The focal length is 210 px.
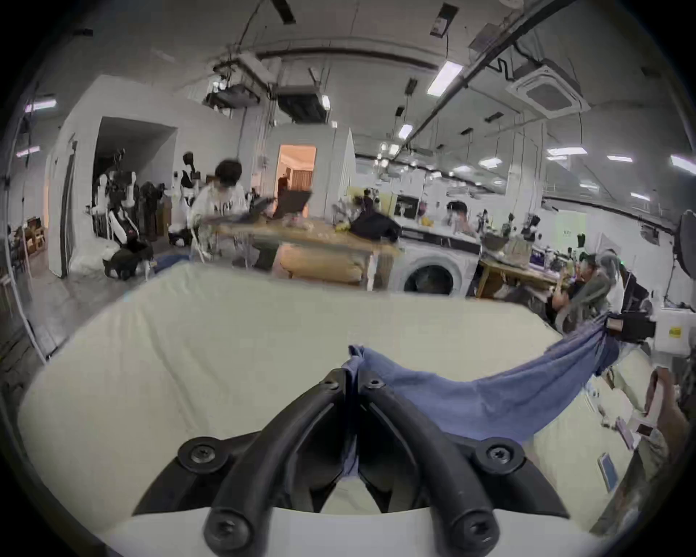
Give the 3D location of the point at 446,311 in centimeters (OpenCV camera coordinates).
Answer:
(36.5, 12.0, 71.1)

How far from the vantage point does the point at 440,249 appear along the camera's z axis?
119.3 cm

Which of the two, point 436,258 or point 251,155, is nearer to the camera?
point 436,258

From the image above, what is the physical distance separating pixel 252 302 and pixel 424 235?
100.4 cm

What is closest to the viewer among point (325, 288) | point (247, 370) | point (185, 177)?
point (247, 370)

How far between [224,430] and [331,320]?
14.89 inches

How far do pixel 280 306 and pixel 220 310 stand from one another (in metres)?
0.17

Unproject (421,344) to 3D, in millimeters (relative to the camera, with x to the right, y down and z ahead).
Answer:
(197, 176, 517)

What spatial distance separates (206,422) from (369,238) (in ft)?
3.50

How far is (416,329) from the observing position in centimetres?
57.7

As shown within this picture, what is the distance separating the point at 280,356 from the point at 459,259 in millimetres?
1223

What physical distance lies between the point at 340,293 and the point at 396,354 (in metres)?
0.30

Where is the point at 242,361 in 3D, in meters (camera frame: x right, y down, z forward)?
(-0.212, 0.165, 0.358)

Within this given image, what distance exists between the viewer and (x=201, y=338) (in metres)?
0.38

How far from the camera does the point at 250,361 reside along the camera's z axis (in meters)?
0.36

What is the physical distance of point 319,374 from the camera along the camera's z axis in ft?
1.24

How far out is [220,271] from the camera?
672 mm

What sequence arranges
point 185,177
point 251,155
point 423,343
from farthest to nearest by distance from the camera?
1. point 251,155
2. point 185,177
3. point 423,343

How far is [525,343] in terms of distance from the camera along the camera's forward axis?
0.56 m

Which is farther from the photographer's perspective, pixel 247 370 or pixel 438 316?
pixel 438 316

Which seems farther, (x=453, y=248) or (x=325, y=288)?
(x=453, y=248)

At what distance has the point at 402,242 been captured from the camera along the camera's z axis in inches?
46.82

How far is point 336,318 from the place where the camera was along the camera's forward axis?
56.4cm
